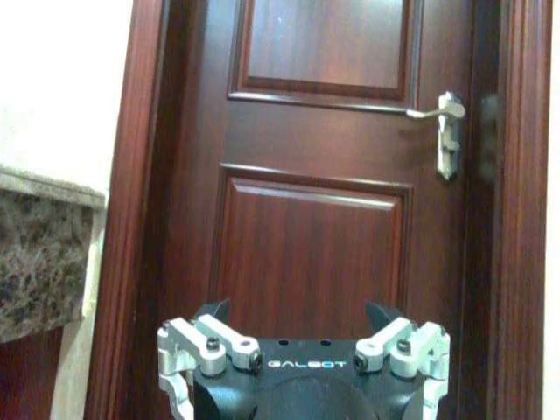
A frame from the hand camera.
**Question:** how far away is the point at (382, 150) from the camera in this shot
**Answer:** Its depth is about 63.2 cm.

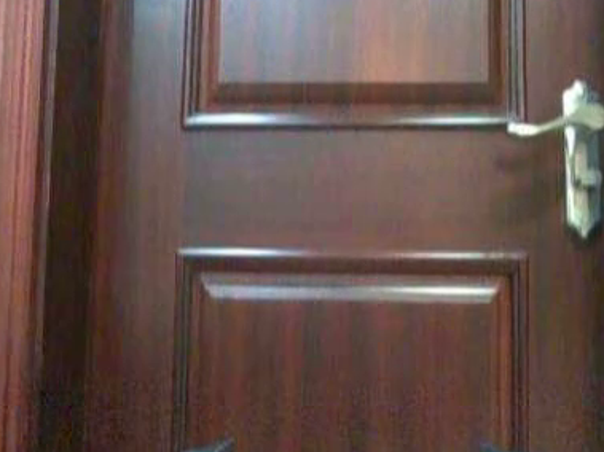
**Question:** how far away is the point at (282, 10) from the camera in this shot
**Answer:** Its depth is about 69.7 cm.

